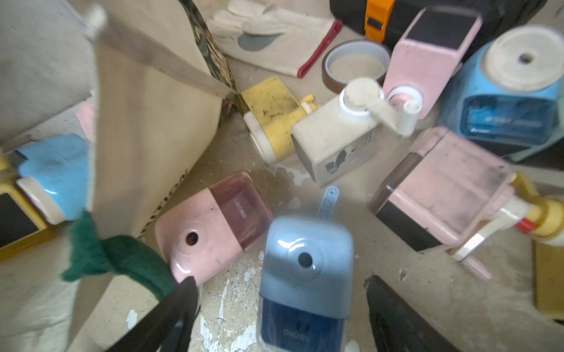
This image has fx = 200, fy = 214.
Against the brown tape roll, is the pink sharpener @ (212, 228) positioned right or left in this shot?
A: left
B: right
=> A: left
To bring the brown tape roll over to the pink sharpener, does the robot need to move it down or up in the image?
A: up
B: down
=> B: down
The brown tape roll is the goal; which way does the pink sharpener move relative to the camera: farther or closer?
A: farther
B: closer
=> A: farther
